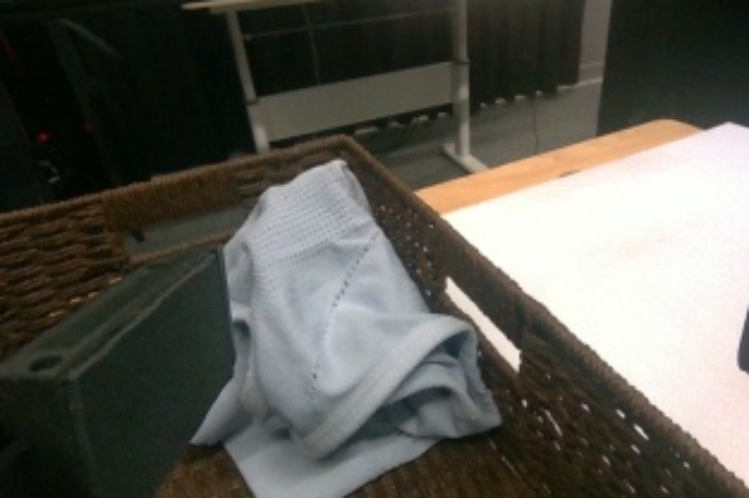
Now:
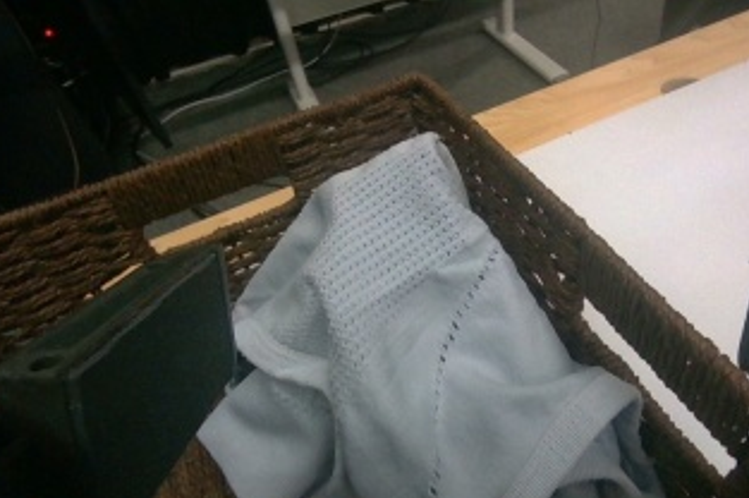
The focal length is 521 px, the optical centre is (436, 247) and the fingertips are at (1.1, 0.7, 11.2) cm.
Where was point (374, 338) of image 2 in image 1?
[284, 279]
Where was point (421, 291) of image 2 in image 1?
[322, 256]
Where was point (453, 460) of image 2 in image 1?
[332, 360]
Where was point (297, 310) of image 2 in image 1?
[235, 270]
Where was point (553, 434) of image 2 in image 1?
[404, 344]
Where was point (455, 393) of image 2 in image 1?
[339, 322]
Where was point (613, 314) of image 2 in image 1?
[462, 282]
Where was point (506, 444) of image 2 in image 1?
[369, 348]
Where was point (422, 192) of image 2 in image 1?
[328, 192]
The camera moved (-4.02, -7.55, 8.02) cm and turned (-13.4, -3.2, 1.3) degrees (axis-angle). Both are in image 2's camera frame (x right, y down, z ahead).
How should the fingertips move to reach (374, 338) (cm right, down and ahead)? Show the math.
Match in image 1: (284, 279)
Lens distortion: small
With the camera's turn undone = (284, 279) rotated by (13.4, 3.2, -1.3) degrees = (313, 160)
Disparity in y = 160 − 338 = -178 px
Pixels from centre = 160 − 247 = -87 px
Depth = (focal length × move down − pixels from centre × move ahead) / disparity = (521 × (-7.55) − (-87) × 8.02) / (-178) = (-3933.55 − (-697.74)) / (-178) = -3235.81 / (-178) = 18.2 cm
Right of the camera = (x − centre x) × depth / focal length = (374 − 436) × 18.2 / 521 = -2.2 cm
Down from the camera = (y − centre y) × depth / focal length = (338 − 247) × 18.2 / 521 = 3.2 cm
Offset = (right, down, depth) − fingertips = (-2.2, 3.2, 18.2) − (1.1, 0.7, 11.2) = (-3.3, 2.5, 7.0) cm
Between the fingers? no
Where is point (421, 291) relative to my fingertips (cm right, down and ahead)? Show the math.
Match in image 1: (322, 256)
Lens distortion: small
With the camera's turn undone = (322, 256) rotated by (13.4, 3.2, -1.3) degrees = (349, 135)
Disparity in y = 135 − 291 = -156 px
Pixels from centre = 135 − 247 = -112 px
Depth = (focal length × move down − pixels from centre × move ahead) / disparity = (521 × (-7.55) − (-112) × 8.02) / (-156) = (-3933.55 − (-898.24)) / (-156) = -3035.31 / (-156) = 19.5 cm
Right of the camera = (x − centre x) × depth / focal length = (421 − 436) × 19.5 / 521 = -0.6 cm
Down from the camera = (y − centre y) × depth / focal length = (291 − 247) × 19.5 / 521 = 1.6 cm
Offset = (right, down, depth) − fingertips = (-0.6, 1.6, 19.5) − (1.1, 0.7, 11.2) = (-1.7, 0.9, 8.3) cm
Between the fingers? no
